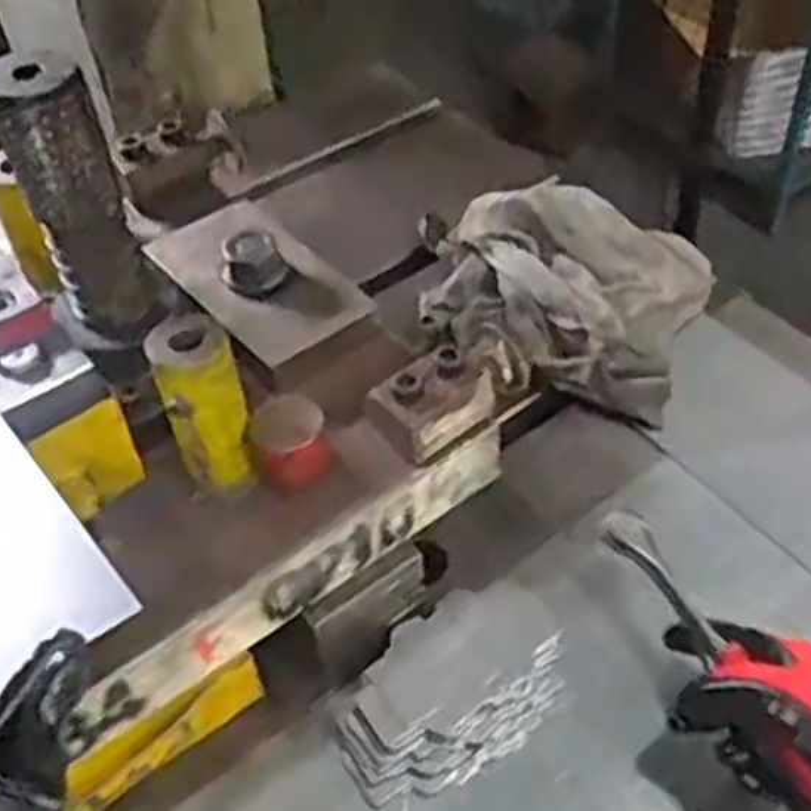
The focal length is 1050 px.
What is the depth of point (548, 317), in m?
0.80
